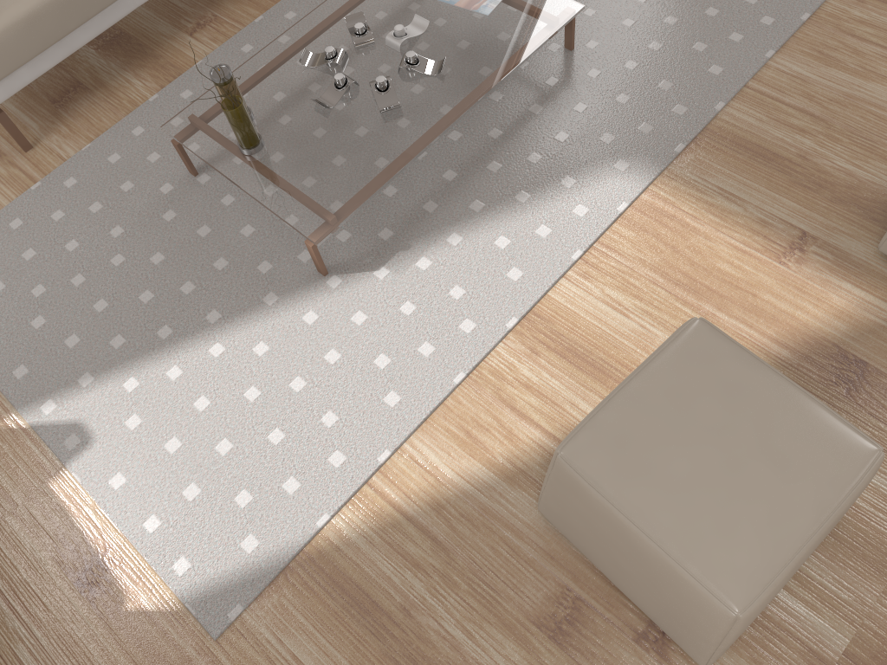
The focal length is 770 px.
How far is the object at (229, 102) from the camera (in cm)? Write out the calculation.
Edges: (196, 60), (248, 156)
True span ≈ 30.1 cm
Apparent span = √((248 - 196)² + (156 - 60)²) = 109 px
Distance = focal length · true span / apparent span = 770 · 30.1 / 109 = 212.6 cm
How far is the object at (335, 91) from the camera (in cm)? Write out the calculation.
Edges: (352, 77), (324, 108)
True span ≈ 12.4 cm
Apparent span = √((352 - 324)² + (108 - 77)²) = 42 px
Distance = focal length · true span / apparent span = 770 · 12.4 / 42 = 227.3 cm
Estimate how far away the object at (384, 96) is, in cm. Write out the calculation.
Edges: (378, 76), (390, 110)
True span ≈ 10.8 cm
Apparent span = √((390 - 378)² + (110 - 76)²) = 36 px
Distance = focal length · true span / apparent span = 770 · 10.8 / 36 = 231.0 cm
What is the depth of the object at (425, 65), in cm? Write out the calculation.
Edges: (402, 60), (442, 68)
True span ≈ 12.5 cm
Apparent span = √((442 - 402)² + (68 - 60)²) = 41 px
Distance = focal length · true span / apparent span = 770 · 12.5 / 41 = 234.8 cm
